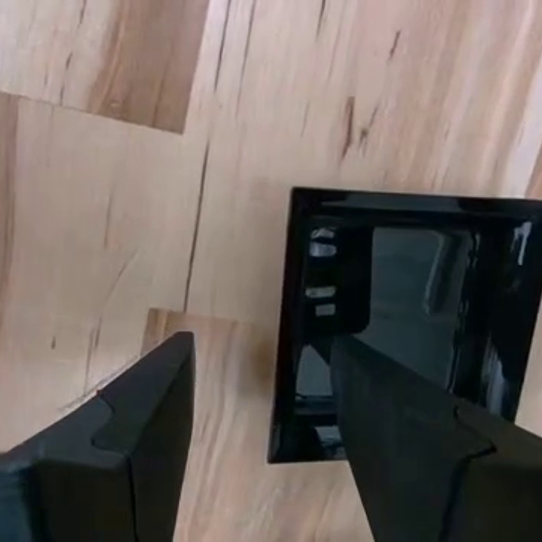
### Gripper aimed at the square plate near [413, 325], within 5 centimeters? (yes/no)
Yes.

